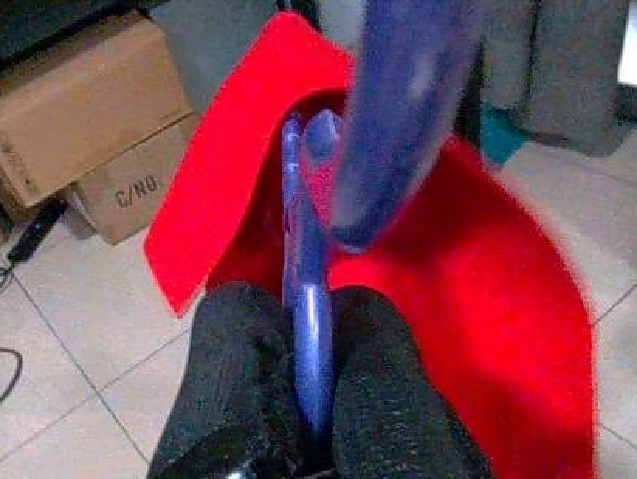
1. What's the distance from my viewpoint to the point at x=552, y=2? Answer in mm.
1137 mm
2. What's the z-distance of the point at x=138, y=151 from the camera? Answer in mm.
1298 mm
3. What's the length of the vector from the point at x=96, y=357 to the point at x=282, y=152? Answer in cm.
108.7 cm
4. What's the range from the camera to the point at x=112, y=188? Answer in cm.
129.3 cm
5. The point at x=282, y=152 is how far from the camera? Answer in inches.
5.1 in
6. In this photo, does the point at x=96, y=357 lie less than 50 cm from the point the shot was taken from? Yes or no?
no
